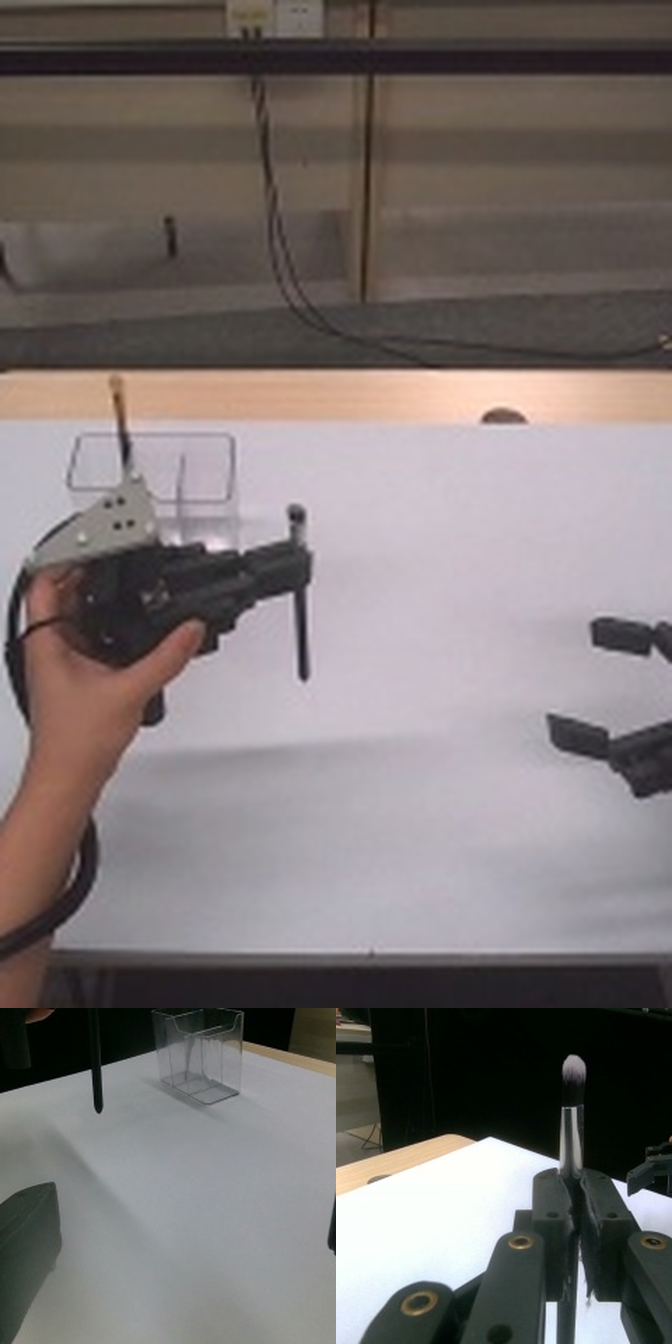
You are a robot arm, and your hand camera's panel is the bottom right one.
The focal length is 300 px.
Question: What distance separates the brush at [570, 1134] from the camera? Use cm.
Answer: 9.4 cm

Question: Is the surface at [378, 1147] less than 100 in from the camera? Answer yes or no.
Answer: yes

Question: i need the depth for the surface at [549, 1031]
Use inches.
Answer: 46.1 in

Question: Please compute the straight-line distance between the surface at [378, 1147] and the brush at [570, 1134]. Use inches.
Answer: 83.1 in

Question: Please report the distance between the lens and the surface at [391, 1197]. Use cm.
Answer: 41.1 cm

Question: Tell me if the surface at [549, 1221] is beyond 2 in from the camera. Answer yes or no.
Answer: yes

